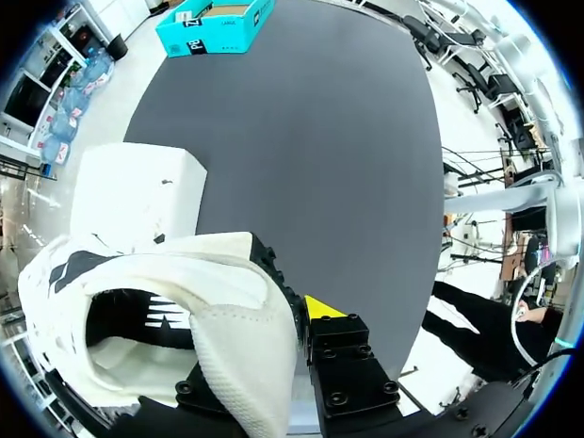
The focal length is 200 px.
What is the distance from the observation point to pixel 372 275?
0.46 metres

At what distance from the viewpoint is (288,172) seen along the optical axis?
439 millimetres

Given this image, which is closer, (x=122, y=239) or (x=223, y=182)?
(x=122, y=239)

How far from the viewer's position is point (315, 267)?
43.7 cm

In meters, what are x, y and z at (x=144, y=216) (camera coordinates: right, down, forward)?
(-0.242, -0.006, 0.262)

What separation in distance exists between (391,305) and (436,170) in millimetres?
434

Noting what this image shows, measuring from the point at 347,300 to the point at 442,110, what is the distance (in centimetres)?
224.1

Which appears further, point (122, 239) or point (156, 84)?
point (156, 84)

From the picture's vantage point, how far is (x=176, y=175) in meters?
0.27

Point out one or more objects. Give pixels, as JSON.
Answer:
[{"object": "white-and-black mesh shoe", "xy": [178, 300]}]

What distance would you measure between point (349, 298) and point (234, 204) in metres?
0.35

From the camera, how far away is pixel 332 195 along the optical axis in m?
0.45

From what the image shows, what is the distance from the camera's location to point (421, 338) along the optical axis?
1.30m

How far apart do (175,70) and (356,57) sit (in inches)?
23.46

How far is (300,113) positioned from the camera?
17.73 inches

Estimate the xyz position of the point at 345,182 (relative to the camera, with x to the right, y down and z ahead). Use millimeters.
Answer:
(126, -87, 455)

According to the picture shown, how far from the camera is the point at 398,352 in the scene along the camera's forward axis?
1.508ft
